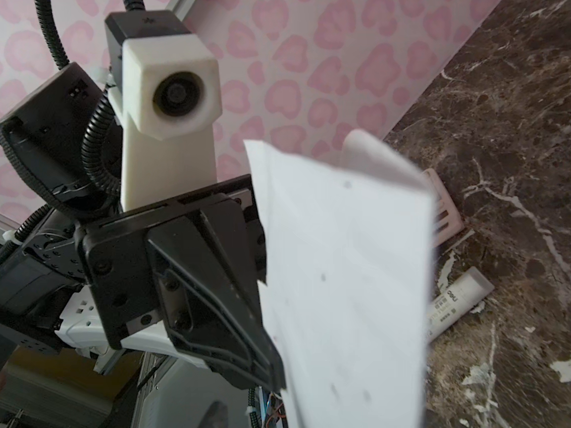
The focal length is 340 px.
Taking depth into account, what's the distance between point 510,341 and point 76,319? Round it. 47 cm.
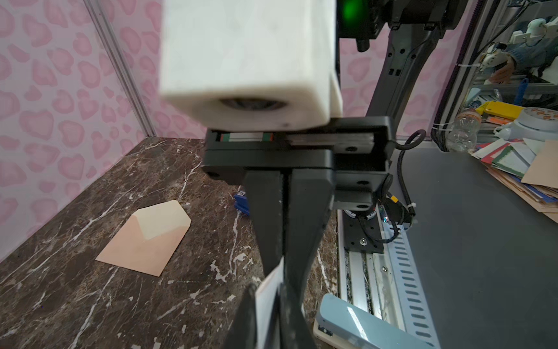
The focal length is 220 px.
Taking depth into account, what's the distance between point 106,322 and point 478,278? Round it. 62 cm.
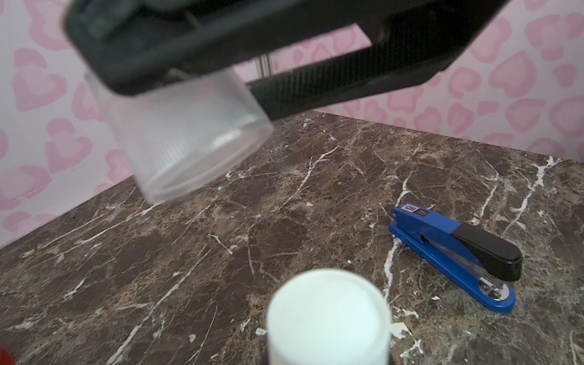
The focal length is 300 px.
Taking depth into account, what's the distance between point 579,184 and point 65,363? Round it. 67 cm.
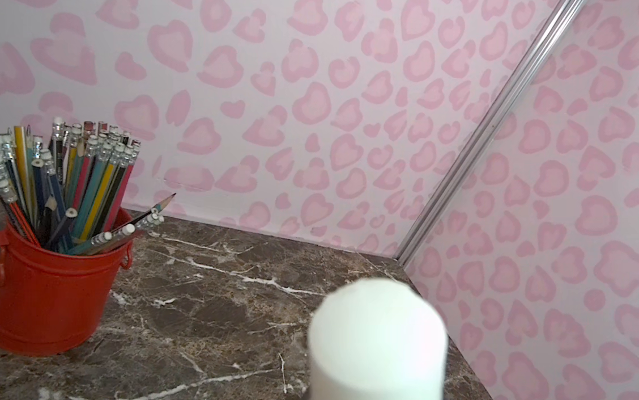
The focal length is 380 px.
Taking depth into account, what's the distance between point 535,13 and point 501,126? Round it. 23 cm.
